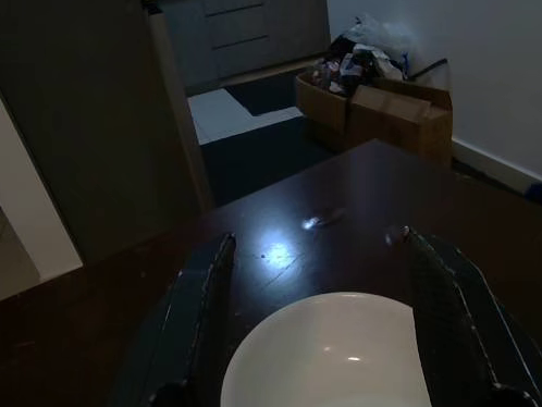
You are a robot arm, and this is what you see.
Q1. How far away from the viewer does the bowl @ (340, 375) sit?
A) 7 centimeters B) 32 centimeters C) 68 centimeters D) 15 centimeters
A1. B) 32 centimeters

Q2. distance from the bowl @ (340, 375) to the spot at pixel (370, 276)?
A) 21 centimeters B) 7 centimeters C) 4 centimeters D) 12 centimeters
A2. D) 12 centimeters

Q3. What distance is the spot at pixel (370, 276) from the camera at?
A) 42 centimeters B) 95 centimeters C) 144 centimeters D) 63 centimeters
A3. A) 42 centimeters

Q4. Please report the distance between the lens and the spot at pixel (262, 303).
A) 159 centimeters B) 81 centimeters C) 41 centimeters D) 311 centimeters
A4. C) 41 centimeters

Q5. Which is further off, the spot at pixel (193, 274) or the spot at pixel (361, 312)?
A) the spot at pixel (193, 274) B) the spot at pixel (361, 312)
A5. B) the spot at pixel (361, 312)

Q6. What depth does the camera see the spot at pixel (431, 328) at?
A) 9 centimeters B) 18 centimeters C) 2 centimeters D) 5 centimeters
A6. A) 9 centimeters

